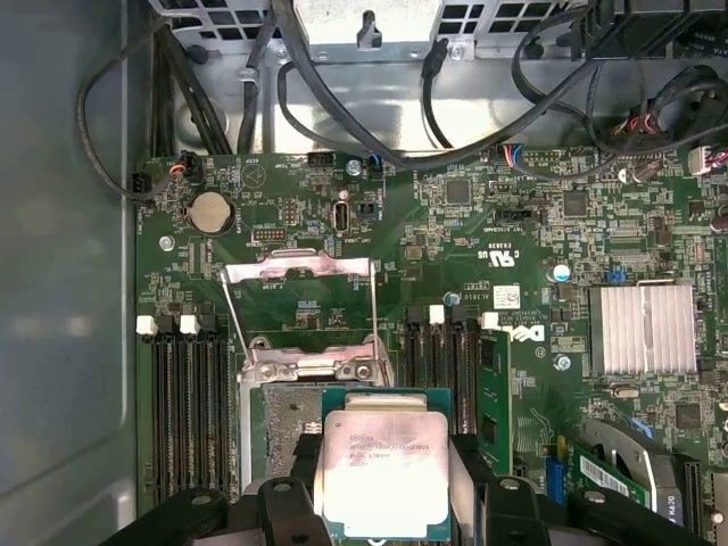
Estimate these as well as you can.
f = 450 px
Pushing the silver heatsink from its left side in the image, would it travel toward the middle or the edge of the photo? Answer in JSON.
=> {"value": "the edge"}
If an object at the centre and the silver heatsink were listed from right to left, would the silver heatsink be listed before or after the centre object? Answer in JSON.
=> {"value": "before"}
